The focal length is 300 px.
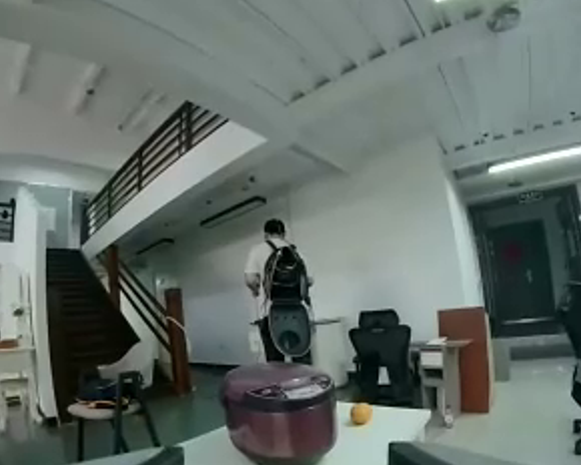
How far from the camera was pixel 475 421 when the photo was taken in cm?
201.9

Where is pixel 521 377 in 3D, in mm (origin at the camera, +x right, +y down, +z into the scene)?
(2931, 1663, 2943)

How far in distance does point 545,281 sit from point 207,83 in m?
5.73

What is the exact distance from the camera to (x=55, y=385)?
207.6 cm

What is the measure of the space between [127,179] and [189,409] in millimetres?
3860

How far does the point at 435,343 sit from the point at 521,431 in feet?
3.36

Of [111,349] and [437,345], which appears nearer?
[437,345]

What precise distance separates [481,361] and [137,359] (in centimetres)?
281.8

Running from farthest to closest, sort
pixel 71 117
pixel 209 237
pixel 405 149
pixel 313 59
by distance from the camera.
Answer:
pixel 71 117, pixel 209 237, pixel 405 149, pixel 313 59

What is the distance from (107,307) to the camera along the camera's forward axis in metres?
4.17

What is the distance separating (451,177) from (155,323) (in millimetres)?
4295

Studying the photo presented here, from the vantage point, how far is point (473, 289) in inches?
127.61

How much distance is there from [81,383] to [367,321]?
6.976ft

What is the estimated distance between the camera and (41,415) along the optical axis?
199.3 centimetres

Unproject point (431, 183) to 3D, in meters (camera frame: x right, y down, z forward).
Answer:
(1.427, -0.535, 2.985)

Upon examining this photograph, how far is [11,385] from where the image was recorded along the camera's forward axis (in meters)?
2.00

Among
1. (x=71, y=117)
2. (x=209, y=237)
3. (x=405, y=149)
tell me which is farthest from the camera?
(x=71, y=117)

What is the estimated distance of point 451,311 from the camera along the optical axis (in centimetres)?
260.7

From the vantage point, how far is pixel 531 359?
143.11 inches

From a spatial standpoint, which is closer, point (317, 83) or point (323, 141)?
point (317, 83)

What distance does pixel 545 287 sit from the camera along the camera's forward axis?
168.89 inches

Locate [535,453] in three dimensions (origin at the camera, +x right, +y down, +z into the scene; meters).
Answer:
(1.666, 1.357, 1.323)
